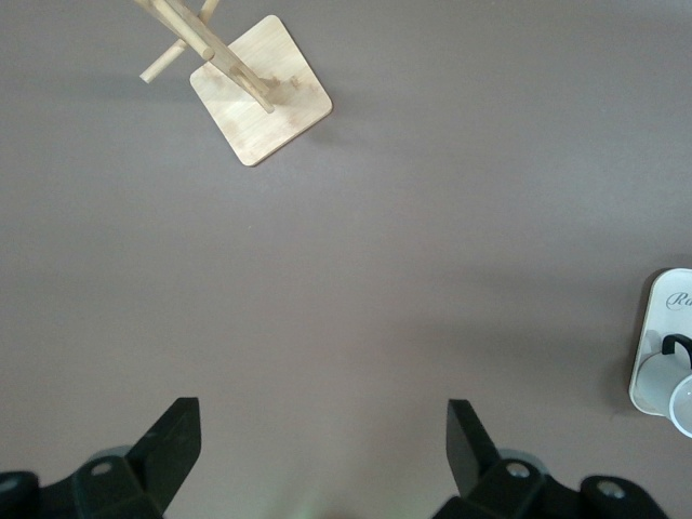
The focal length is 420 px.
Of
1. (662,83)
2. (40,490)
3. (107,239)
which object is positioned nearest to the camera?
(40,490)

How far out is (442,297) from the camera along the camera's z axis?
0.64 m

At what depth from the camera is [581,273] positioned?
24.13 inches

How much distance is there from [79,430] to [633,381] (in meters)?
0.91

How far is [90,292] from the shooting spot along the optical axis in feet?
2.27

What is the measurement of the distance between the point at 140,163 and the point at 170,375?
13.72 inches

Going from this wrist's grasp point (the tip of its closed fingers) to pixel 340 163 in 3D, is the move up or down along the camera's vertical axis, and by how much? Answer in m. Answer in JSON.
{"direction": "up", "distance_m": 0.212}

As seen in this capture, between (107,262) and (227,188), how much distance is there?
23.9 centimetres

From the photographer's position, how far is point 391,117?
611mm

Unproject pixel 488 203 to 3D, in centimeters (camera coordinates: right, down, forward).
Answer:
(20.3, -8.8, 61.3)

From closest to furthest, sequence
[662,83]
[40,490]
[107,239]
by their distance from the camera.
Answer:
1. [40,490]
2. [662,83]
3. [107,239]

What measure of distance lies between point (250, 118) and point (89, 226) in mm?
321

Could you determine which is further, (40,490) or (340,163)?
(340,163)

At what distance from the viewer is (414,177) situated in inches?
24.36

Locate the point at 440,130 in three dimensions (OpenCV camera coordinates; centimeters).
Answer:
(13.2, -19.4, 60.7)

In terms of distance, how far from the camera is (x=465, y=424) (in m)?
0.13

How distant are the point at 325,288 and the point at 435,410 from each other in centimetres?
25.9

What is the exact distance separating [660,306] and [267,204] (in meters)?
0.60

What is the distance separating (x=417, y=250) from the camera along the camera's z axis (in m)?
0.63

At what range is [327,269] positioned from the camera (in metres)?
0.65

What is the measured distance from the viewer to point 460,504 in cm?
8.6

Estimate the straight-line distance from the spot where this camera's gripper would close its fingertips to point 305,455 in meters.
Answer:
0.59

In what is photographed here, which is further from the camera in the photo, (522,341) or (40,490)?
(522,341)

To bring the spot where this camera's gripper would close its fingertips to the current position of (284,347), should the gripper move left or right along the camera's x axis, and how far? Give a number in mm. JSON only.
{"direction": "left", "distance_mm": 93}

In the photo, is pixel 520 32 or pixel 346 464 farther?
pixel 346 464

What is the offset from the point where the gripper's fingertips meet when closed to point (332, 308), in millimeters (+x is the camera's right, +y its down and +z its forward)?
(-16, 7, 492)

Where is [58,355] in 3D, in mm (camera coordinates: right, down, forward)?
(-498, 156, 712)
